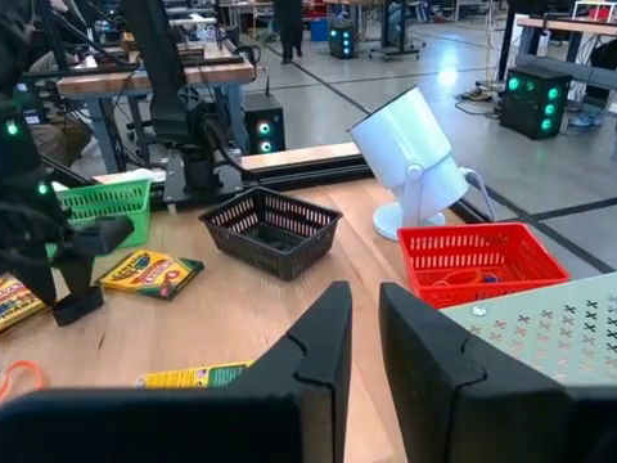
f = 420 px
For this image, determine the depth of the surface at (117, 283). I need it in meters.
0.504 m

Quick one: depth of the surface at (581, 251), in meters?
1.948 m

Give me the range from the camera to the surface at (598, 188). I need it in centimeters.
248.4 cm

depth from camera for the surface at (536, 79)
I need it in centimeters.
312.6 cm

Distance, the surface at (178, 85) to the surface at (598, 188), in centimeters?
274.3 cm

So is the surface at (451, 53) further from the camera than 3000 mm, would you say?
yep

